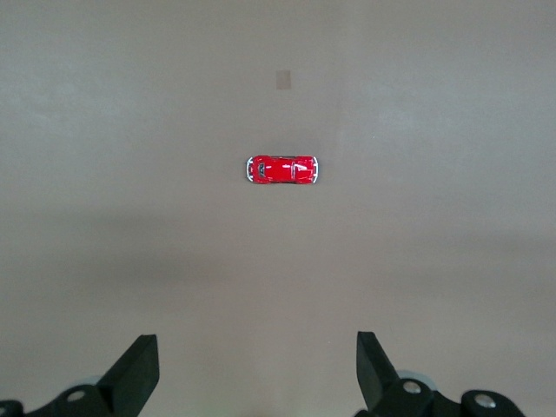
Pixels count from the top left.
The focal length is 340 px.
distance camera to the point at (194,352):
24 inches
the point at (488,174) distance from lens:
23 inches
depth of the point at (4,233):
22 inches
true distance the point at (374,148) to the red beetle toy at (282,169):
6 inches
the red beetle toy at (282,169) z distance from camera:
21 inches
